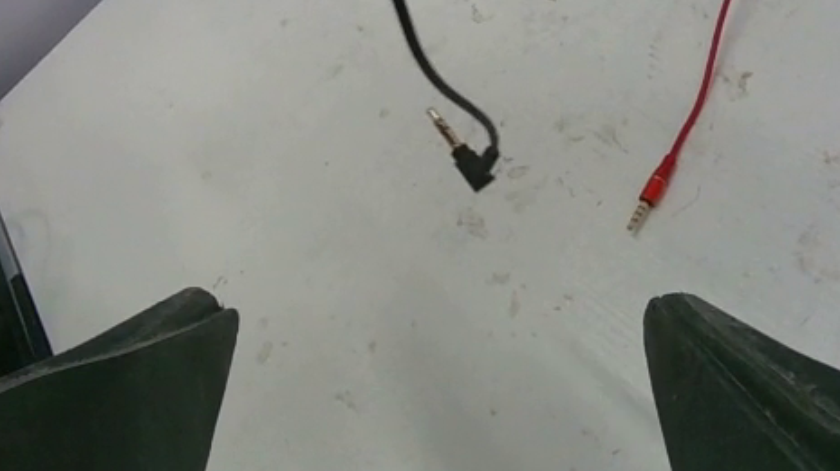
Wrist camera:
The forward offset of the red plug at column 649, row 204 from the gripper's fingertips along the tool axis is 135 mm.
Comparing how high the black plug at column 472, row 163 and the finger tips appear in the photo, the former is higher.
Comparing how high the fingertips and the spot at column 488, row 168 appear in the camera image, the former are lower.
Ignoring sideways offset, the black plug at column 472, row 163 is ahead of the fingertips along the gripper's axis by 186 mm.
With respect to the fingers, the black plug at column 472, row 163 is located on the right.
